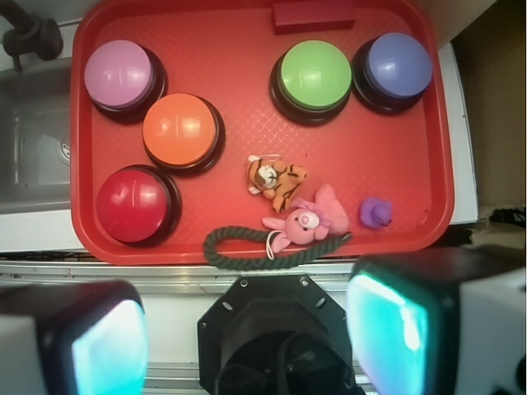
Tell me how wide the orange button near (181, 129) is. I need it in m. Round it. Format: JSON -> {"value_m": 0.08}
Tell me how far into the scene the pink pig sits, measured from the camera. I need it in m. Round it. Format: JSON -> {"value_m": 0.26}
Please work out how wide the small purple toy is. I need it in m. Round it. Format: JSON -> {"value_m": 0.03}
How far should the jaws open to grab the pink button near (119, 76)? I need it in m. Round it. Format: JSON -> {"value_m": 0.07}
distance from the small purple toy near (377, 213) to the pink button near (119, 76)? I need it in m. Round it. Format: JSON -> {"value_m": 0.29}
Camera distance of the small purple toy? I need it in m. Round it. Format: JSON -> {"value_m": 0.27}
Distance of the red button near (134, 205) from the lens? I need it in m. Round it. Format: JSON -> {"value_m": 0.26}
